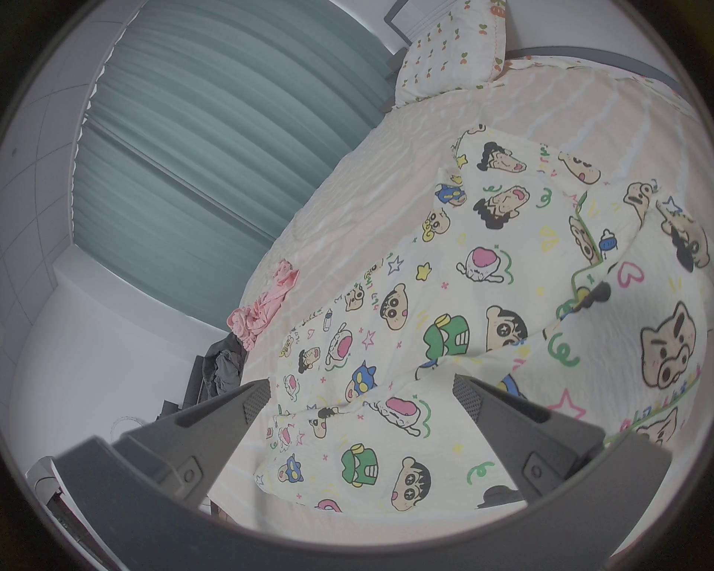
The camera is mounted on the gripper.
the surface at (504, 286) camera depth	13.9 centimetres.
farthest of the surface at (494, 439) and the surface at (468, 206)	The surface at (468, 206).
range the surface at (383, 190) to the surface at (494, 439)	45.2 centimetres.
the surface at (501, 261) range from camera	14.8 centimetres.
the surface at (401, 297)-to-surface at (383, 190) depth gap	17.8 centimetres.
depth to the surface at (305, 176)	127.7 centimetres.
